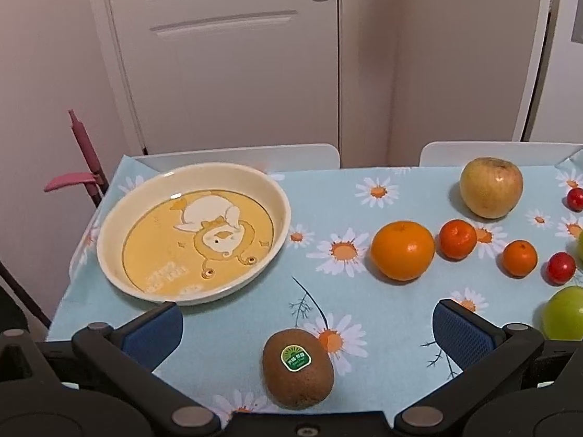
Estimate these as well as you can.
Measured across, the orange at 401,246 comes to 2 in.
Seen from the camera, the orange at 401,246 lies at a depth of 13 in.
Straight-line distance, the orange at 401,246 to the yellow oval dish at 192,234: 9 in.
